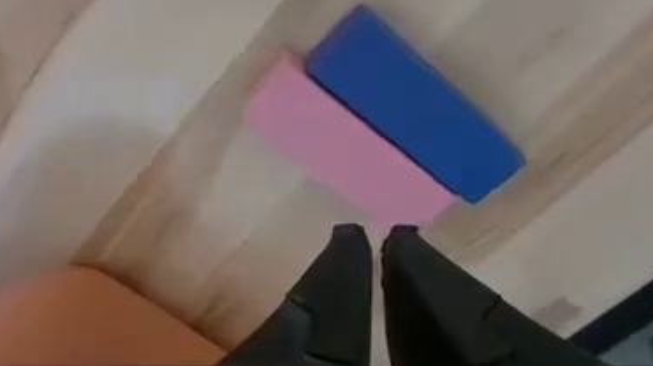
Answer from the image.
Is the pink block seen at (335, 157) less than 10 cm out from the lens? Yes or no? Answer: no
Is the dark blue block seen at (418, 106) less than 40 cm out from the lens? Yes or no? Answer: yes
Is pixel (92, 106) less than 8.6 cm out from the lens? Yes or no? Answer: no
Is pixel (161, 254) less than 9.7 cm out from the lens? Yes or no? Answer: no
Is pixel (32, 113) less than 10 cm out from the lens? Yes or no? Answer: no
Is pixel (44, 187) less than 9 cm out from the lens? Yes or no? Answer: no
